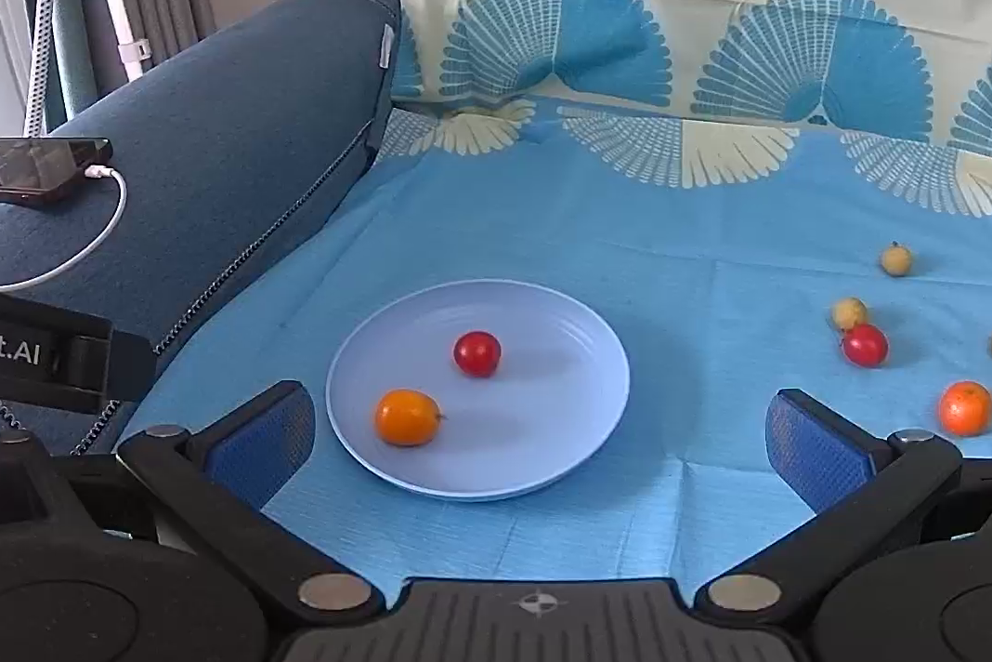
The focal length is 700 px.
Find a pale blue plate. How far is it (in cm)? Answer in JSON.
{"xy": [568, 349], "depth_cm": 48.1}
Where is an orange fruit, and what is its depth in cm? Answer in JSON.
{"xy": [408, 416], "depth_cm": 40.5}
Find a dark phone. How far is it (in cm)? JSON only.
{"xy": [27, 167], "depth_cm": 40.1}
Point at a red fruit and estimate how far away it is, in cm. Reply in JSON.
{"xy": [477, 353], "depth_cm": 46.2}
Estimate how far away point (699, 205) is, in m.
0.634
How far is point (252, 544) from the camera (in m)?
0.063
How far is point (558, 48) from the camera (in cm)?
74.5
